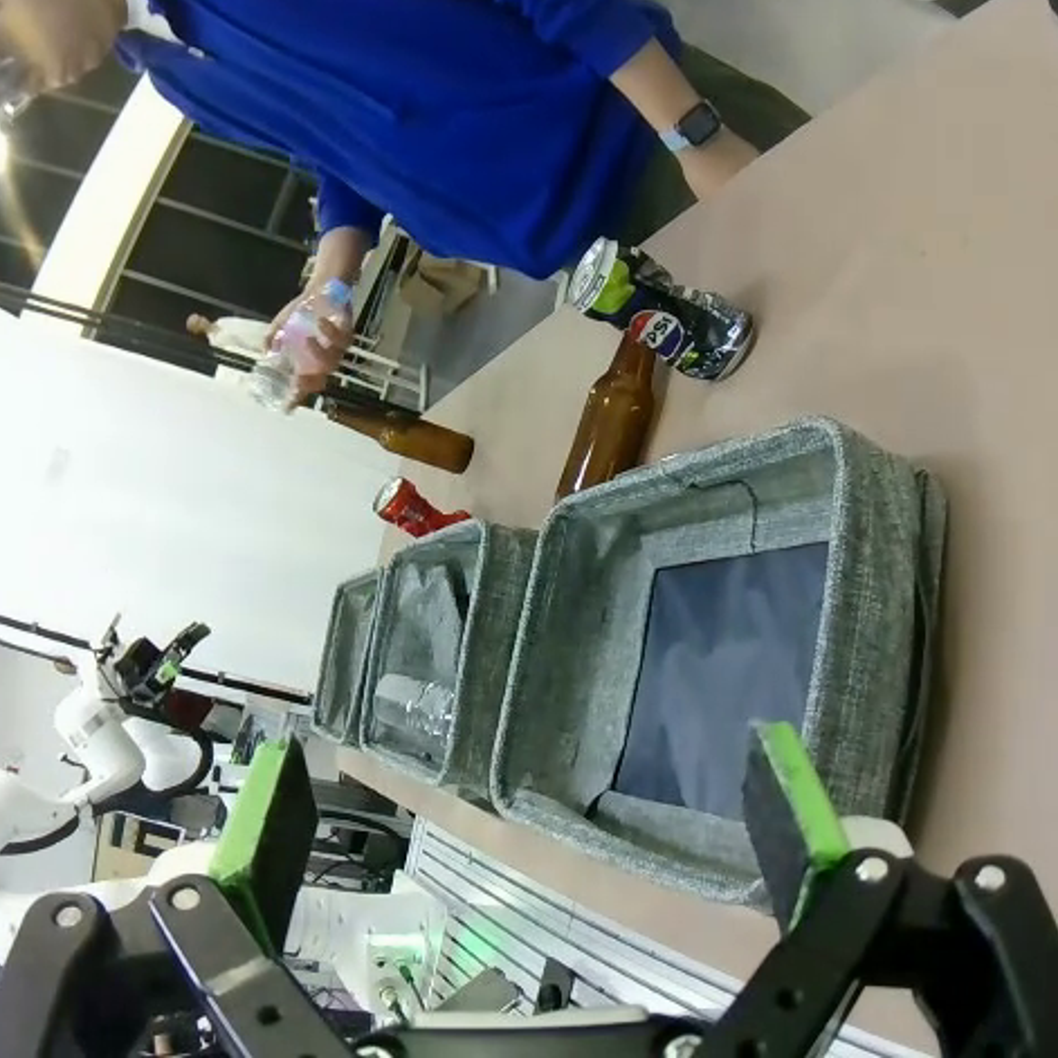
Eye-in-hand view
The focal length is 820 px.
1. Seen from the camera, which is farther off, the crushed red metal drink can @ x=403, y=506 or the dark can @ x=697, y=333?
The crushed red metal drink can
2. How far is the crushed red metal drink can @ x=403, y=506 from the dark can @ x=697, y=333?
45.9 centimetres
3. The length of the dark can @ x=697, y=333 is what?
13.3 centimetres
